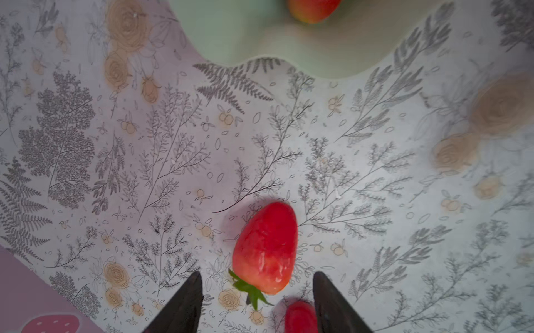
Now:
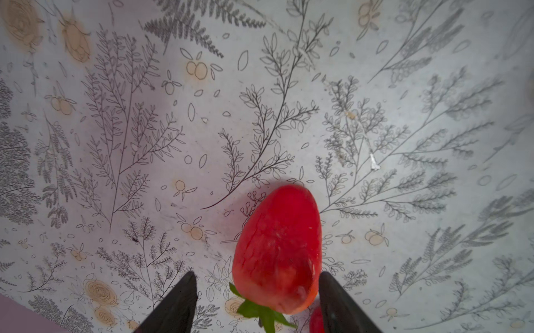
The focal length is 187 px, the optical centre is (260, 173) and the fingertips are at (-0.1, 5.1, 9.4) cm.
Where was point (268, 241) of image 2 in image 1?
[260, 238]
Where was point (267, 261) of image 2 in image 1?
[257, 250]
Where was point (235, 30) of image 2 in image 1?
[254, 100]
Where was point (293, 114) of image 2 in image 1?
[286, 155]
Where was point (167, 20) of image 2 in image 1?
[212, 87]
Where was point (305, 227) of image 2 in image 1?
[287, 232]
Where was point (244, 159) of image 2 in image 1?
[250, 180]
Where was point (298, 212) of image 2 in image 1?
[283, 221]
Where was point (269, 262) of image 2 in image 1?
[258, 251]
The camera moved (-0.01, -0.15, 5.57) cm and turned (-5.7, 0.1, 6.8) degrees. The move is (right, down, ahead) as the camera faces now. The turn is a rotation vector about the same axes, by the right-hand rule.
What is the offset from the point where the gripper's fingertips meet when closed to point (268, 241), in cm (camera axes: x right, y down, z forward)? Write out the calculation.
In image 1: (260, 238)
Lens distortion: small
Corrected for the turn = (260, 238) rotated by (5.7, -0.1, -6.8) degrees = (266, 217)
Parallax in y = 217 - 241 = -24 px
Pixels from centre = 217 - 173 = 44 px
Depth = (focal length * move down - pixels from centre * move ahead) / parallax = (187 * (-0.15) - 44 * 5.57) / (-24) = (-28.05 - 245.08) / (-24) = -273.13 / (-24) = 11.4 cm
Right of the camera: about 0.5 cm
Down from the camera: about 3.9 cm
Offset = (right, down, depth) - fingertips = (0.5, 3.9, 11.4) - (-0.1, 5.1, 9.4) = (0.6, -1.2, 2.0) cm
Between the fingers? no
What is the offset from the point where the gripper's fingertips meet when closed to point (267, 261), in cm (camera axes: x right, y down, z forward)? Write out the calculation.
In image 1: (257, 250)
Lens distortion: small
Corrected for the turn = (257, 250) rotated by (5.7, -0.1, -6.8) degrees = (265, 229)
Parallax in y = 229 - 261 = -32 px
Pixels from centre = 229 - 173 = 56 px
Depth = (focal length * move down - pixels from centre * move ahead) / parallax = (187 * (-0.15) - 56 * 5.57) / (-32) = (-28.05 - 311.92) / (-32) = -339.97 / (-32) = 10.6 cm
Right of the camera: about 0.4 cm
Down from the camera: about 4.7 cm
Offset = (right, down, depth) - fingertips = (0.4, 4.7, 10.6) - (-0.1, 5.1, 9.4) = (0.5, -0.4, 1.2) cm
Between the fingers? maybe
